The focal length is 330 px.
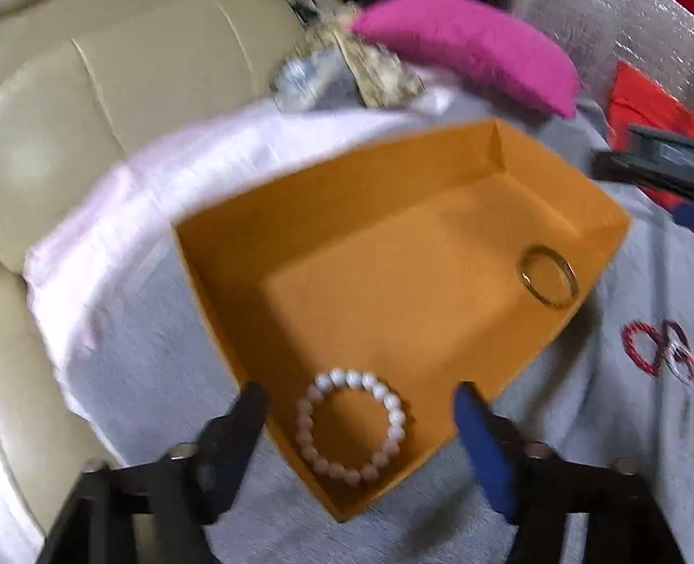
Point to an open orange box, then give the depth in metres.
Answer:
(358, 268), 0.246 metres

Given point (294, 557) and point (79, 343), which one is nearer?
point (294, 557)

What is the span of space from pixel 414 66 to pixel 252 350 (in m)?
0.550

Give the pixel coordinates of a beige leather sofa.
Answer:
(41, 125)

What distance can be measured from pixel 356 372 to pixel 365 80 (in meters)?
0.491

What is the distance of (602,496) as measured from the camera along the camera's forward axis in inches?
1.94

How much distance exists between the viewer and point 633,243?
1.039 feet

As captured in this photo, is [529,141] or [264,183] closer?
[264,183]

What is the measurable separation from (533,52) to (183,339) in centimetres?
56.7

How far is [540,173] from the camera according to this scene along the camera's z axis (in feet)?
1.036

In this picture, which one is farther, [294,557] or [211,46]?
[211,46]

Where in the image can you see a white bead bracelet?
(350, 425)

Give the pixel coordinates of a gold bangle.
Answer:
(548, 276)

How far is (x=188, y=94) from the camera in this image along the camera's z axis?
14.90 inches

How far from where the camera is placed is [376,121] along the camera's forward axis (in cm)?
45.2

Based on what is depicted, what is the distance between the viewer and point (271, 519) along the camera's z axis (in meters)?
0.144

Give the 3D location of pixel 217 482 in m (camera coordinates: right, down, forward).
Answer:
(-0.032, 0.048, 0.064)

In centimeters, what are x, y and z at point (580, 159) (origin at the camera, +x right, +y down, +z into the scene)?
(39.5, -21.8, 42.2)

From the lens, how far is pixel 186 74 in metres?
0.365

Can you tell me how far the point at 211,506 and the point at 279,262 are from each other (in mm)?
201

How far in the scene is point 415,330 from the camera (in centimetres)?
21.5
